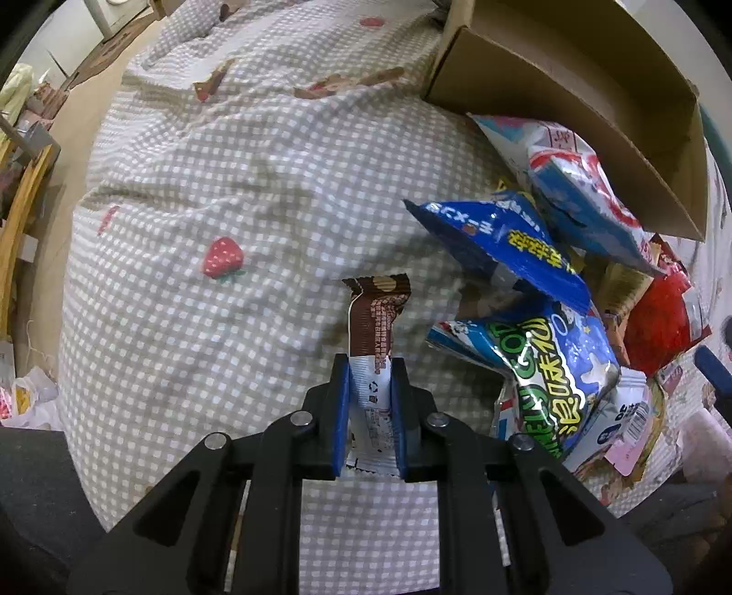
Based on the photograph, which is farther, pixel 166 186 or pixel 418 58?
pixel 418 58

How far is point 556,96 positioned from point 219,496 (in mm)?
211

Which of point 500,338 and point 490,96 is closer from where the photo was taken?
point 500,338

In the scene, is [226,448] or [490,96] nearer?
[226,448]

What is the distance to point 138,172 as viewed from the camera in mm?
119

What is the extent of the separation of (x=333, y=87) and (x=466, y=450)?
20.8cm

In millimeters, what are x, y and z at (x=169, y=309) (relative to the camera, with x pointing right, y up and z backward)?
(-101, -8, -118)

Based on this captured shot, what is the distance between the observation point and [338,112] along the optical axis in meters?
0.138

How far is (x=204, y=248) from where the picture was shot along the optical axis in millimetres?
127

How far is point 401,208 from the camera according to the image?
0.138 m

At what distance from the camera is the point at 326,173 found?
13.3 cm

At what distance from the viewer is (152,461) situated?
92 mm

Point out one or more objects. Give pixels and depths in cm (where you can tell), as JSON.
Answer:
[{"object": "beige-and-white checked quilt", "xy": [238, 183], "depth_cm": 13.1}, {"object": "brown-and-white snack bar", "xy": [373, 339], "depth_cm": 11.2}, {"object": "white plastic bag", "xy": [28, 398]}]

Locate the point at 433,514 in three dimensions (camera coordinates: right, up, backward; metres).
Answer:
(0.035, -0.115, -0.111)

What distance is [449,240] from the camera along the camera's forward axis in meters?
0.101

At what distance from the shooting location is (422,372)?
131mm

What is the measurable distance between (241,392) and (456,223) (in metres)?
0.118
